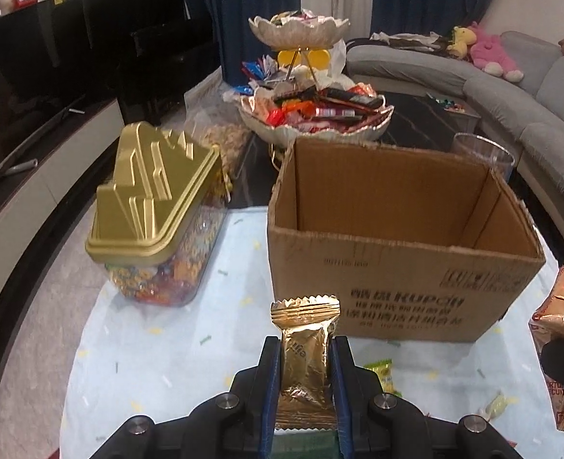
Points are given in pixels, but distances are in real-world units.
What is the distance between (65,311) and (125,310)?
0.782m

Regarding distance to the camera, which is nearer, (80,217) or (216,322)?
(216,322)

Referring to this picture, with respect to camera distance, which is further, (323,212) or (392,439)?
(323,212)

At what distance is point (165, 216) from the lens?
29.5cm

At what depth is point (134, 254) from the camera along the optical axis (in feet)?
0.897

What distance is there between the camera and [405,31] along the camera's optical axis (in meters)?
1.959

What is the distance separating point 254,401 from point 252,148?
1.957 ft

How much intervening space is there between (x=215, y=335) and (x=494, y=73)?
231.6 centimetres

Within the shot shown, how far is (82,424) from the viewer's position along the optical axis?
0.224 meters

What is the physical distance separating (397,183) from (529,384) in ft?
0.949

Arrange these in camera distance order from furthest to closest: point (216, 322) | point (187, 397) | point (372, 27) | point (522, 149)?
point (372, 27)
point (522, 149)
point (216, 322)
point (187, 397)

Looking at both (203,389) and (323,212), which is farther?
(323,212)

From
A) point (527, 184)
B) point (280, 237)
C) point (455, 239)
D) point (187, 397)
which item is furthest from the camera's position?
point (527, 184)

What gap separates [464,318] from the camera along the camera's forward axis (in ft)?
0.770

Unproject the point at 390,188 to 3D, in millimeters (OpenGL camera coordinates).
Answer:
(122, 49, -322)

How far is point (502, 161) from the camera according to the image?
13.20 inches

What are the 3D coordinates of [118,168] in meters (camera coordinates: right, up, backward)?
(-0.176, 0.071, -0.283)

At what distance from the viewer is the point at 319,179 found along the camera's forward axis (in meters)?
0.334

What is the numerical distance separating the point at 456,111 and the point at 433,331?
160.0 cm

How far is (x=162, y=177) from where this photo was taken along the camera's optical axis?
305mm

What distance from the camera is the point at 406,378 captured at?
254 mm

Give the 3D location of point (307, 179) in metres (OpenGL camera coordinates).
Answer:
(0.028, 0.057, -0.336)

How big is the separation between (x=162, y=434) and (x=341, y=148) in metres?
0.296
